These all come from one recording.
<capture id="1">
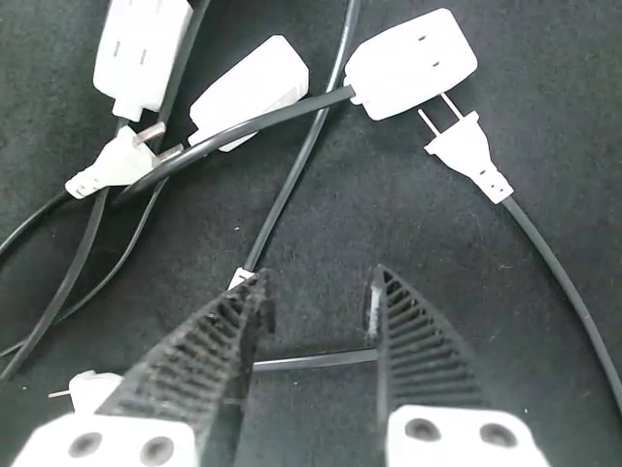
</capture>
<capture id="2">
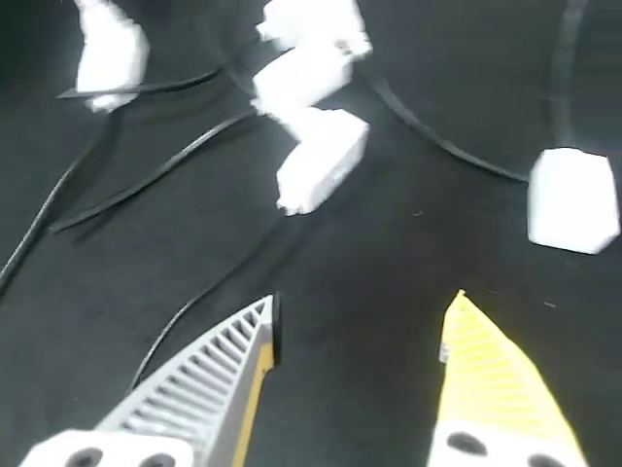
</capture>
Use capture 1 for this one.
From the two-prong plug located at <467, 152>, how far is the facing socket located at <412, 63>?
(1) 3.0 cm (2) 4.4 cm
(2) 4.4 cm
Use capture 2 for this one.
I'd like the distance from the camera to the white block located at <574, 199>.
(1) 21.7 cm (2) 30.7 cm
(1) 21.7 cm
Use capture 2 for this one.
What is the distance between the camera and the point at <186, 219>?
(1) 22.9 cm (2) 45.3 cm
(1) 22.9 cm
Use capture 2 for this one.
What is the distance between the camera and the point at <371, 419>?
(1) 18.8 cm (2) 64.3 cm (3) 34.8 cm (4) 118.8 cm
(1) 18.8 cm
